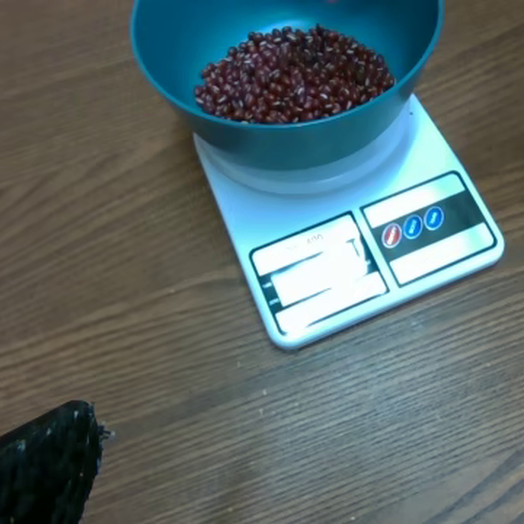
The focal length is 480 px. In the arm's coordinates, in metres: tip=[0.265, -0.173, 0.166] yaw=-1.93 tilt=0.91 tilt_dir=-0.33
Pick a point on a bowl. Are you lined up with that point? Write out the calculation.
Bowl: at (185, 31)
Spot straight below the gripper: (338, 470)
Offset right in the image ≈ -0.094 m
Offset up in the image ≈ 0.242 m
Image right, in the arm's axes = (cos(yaw), sin(yaw)) = (cos(-1.93), sin(-1.93)) = (-0.352, -0.936)
Image up, in the arm's axes = (-sin(yaw), cos(yaw)) = (0.936, -0.352)
Move = offset right × image right + offset up × image up = -0.094 × (-0.352, -0.936) + 0.242 × (0.936, -0.352) = (0.260, 0.003) m
Target = tip + move = (0.265, -0.173) + (0.260, 0.003) = (0.525, -0.170) m
Length of the move = √(0.260² + 0.003²) = 0.260 m
Lined up (within 0.02 m)? 0.260 ≥ 0.02, so no
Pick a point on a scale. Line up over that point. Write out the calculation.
Scale: at (363, 230)
Spot straight below the gripper: (338, 470)
Offset right in the image ≈ 0.015 m
Offset up in the image ≈ 0.133 m
Image right, in the arm's axes = (cos(yaw), sin(yaw)) = (cos(-1.93), sin(-1.93)) = (-0.352, -0.936)
Image up, in the arm's axes = (-sin(yaw), cos(yaw)) = (0.936, -0.352)
Move = offset right × image right + offset up × image up = 0.015 × (-0.352, -0.936) + 0.133 × (0.936, -0.352) = (0.119, -0.061) m
Target = tip + move = (0.265, -0.173) + (0.119, -0.061) = (0.384, -0.234) m
Length of the move = √(0.119² + (-0.061)²) = 0.134 m
Lined up to begin with (within 0.02 m)? 0.134 ≥ 0.02, so no
